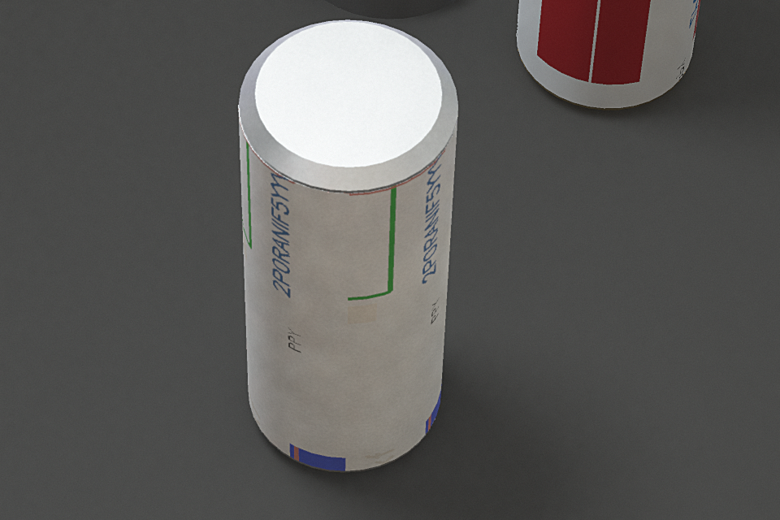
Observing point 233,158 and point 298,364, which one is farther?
point 233,158

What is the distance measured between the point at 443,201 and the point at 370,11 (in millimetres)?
185

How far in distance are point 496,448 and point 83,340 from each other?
120 mm

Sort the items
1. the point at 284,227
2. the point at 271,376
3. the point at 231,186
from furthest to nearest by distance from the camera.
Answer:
the point at 231,186
the point at 271,376
the point at 284,227

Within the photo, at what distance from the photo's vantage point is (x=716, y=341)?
2.764 ft

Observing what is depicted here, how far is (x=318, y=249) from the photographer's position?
0.729m

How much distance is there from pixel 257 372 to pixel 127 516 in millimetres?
53

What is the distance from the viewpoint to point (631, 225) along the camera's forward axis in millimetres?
866

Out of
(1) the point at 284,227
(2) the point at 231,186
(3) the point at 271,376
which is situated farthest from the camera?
(2) the point at 231,186

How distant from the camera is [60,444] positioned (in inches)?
32.22

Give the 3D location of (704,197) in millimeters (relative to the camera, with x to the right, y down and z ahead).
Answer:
(92, -18, 873)

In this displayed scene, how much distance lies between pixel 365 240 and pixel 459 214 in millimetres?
145

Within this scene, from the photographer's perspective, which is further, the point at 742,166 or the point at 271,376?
the point at 742,166

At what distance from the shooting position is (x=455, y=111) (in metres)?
0.722

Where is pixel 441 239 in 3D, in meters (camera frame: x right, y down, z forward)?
(0.013, -0.005, 0.748)

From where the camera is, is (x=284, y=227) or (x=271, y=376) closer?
(x=284, y=227)

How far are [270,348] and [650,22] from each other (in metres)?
0.160

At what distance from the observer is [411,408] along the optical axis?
31.36 inches

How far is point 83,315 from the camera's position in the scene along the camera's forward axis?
84.4 cm

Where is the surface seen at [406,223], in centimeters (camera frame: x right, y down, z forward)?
(0.4, -0.9, 72.5)

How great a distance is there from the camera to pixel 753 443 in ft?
2.700

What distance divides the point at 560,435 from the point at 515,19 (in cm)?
15.0

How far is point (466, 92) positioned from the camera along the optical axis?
894 mm
